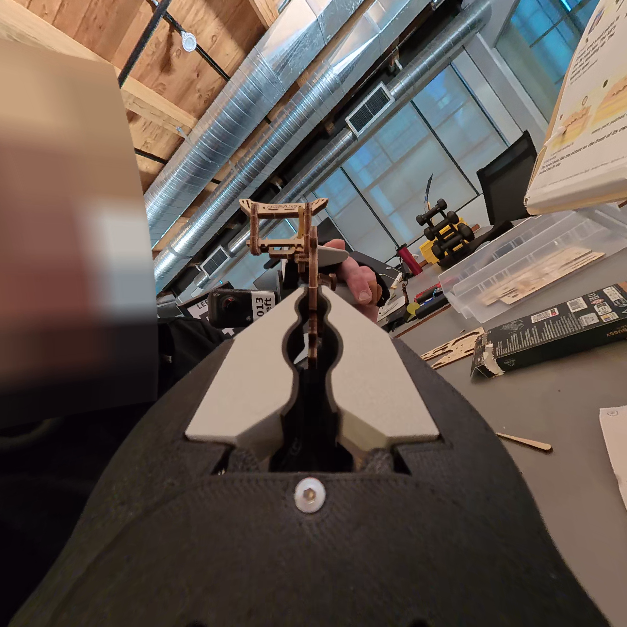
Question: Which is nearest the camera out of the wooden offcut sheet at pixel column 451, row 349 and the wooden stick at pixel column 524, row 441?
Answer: The wooden stick

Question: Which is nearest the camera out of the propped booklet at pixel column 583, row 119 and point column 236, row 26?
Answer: The propped booklet at pixel column 583, row 119

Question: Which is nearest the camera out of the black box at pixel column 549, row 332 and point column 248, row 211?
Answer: Point column 248, row 211

